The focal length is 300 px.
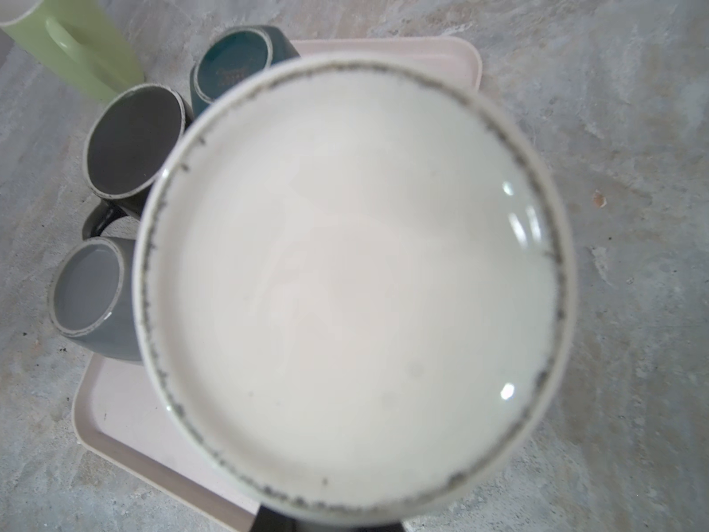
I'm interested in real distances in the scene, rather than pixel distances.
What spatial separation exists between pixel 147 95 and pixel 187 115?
41 millimetres

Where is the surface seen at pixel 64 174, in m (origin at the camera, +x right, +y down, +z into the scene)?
(-0.360, -0.106, 0.345)

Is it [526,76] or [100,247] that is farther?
[526,76]

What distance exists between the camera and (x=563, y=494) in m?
0.18

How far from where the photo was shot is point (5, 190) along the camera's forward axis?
14.11 inches

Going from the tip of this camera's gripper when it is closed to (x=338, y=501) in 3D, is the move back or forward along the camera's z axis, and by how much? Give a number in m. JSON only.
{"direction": "back", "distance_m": 0.033}

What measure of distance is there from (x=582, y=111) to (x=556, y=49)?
5.9 cm

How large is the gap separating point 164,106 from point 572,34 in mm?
321

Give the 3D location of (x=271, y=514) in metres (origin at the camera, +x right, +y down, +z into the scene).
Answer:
(-0.019, 0.052, 0.064)

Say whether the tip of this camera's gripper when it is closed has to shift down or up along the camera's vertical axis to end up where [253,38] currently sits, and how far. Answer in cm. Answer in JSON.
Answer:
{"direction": "up", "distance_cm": 17.0}

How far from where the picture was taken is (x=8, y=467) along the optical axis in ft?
0.80

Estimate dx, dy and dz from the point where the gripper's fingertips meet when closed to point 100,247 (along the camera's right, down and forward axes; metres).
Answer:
(-0.137, -0.065, 0.066)

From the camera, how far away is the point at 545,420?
0.19 meters

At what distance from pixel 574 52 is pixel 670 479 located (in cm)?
28.4

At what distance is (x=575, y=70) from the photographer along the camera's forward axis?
26.1 cm

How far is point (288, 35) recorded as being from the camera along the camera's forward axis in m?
0.34

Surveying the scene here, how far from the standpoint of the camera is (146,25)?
0.40 m

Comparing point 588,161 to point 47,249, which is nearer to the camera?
point 588,161

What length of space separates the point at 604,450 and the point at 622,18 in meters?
0.30

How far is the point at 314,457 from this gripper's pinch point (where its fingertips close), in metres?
0.03

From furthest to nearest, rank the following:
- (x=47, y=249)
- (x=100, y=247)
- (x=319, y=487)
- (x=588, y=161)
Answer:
(x=47, y=249), (x=588, y=161), (x=100, y=247), (x=319, y=487)

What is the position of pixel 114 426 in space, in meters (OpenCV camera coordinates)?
(-0.208, 0.129, 0.235)

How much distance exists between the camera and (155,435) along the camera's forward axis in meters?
0.23

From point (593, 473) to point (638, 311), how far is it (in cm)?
9.7

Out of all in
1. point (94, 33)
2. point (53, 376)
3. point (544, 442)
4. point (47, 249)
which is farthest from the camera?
point (47, 249)

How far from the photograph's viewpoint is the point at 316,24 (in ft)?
1.09
